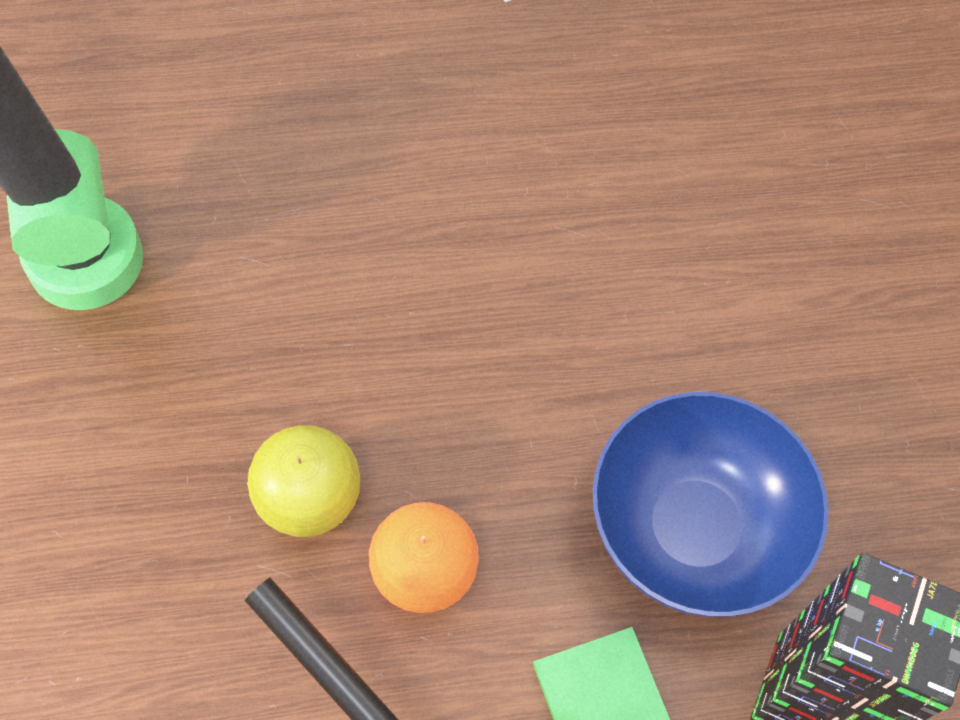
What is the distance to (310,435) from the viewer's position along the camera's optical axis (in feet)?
3.05

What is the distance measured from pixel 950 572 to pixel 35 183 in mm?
726

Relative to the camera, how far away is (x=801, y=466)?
3.149 ft

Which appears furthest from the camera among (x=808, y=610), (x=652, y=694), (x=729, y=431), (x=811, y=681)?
(x=729, y=431)

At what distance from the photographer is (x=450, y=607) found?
3.117 ft

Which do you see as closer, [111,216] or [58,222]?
[58,222]

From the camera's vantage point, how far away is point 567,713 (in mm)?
911

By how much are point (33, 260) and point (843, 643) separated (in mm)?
637

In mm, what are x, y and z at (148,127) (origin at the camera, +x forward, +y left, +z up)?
(1123, 287, 201)

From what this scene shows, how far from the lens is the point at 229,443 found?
3.280ft

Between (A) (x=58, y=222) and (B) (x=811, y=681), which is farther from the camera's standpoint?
(A) (x=58, y=222)

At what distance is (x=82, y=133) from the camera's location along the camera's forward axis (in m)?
1.12

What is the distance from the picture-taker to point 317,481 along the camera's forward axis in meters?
0.91

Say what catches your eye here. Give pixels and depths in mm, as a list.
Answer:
- box (867,650): 736 mm

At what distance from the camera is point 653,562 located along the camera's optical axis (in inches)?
37.90

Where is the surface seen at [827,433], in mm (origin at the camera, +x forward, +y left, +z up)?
(1019, -273, -58)

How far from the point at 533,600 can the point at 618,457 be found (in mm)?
123

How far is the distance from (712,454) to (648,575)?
0.11 metres
